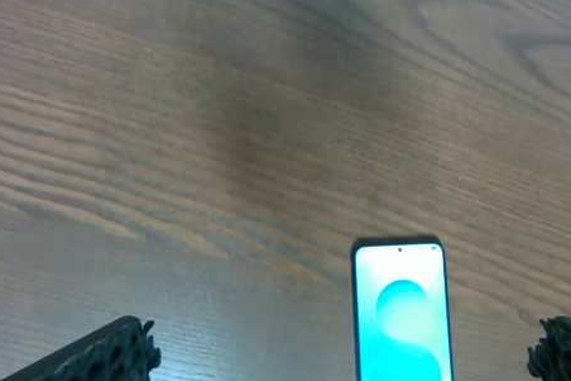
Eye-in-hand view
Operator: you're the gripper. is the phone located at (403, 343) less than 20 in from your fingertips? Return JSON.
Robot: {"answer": true}
